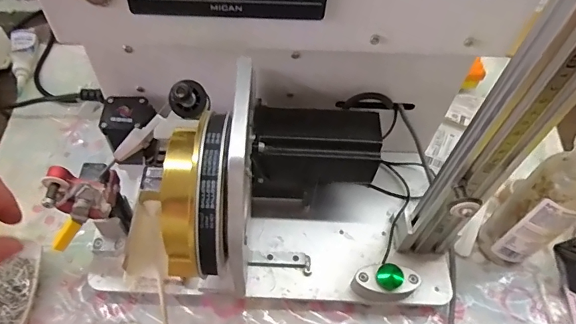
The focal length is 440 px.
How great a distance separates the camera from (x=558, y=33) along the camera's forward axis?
0.228 metres

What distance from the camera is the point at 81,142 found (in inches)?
20.57

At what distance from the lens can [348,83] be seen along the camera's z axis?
427 mm

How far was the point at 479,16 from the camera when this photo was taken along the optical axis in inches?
12.61

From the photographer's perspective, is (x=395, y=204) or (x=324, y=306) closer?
(x=324, y=306)

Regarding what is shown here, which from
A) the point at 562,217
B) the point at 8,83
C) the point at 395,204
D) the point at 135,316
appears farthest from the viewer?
the point at 8,83

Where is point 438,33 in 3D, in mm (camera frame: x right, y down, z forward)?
(109, -94, 336)

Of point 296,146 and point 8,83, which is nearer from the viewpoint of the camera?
point 296,146

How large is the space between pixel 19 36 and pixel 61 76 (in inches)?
3.20

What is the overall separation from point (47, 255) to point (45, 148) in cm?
14.6

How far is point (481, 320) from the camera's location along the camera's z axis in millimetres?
433

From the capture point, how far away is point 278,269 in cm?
42.4

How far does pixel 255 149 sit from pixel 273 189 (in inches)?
3.61

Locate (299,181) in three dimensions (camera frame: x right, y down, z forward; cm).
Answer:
(1.0, 2.2, 47.0)

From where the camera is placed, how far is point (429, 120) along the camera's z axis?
457 mm

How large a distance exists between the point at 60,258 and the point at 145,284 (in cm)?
10.0

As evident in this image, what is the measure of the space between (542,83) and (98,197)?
30.2 cm

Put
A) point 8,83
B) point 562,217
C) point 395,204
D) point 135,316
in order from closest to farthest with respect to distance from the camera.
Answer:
point 562,217 → point 135,316 → point 395,204 → point 8,83

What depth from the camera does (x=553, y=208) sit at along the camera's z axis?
372mm

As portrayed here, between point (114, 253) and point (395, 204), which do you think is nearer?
point (114, 253)

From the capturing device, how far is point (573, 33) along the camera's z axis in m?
0.227

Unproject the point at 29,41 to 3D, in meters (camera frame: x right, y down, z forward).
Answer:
(-0.364, -0.168, 0.599)

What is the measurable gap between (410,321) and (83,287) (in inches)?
12.62
